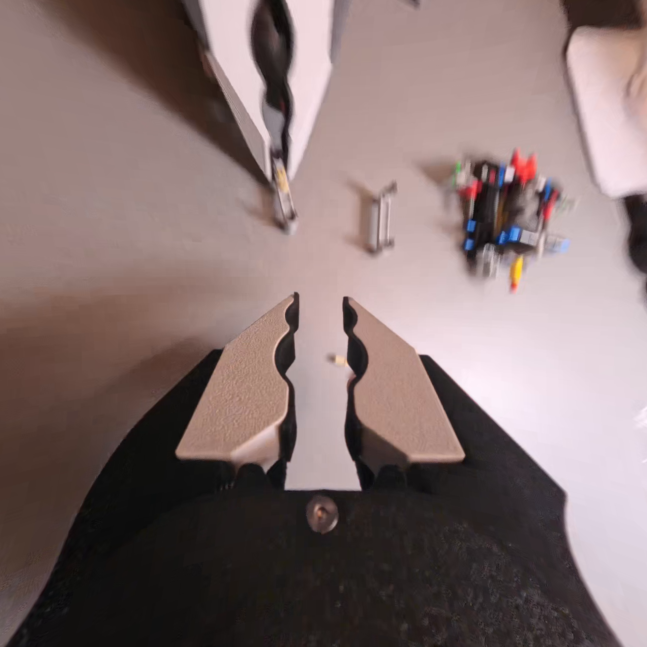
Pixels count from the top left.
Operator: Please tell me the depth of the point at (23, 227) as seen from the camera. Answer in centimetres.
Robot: 14.8 cm
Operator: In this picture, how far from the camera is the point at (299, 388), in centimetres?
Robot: 18.3 cm
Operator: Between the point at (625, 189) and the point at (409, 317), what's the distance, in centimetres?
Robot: 29.0 cm
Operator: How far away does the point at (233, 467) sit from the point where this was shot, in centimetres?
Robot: 6.3 cm
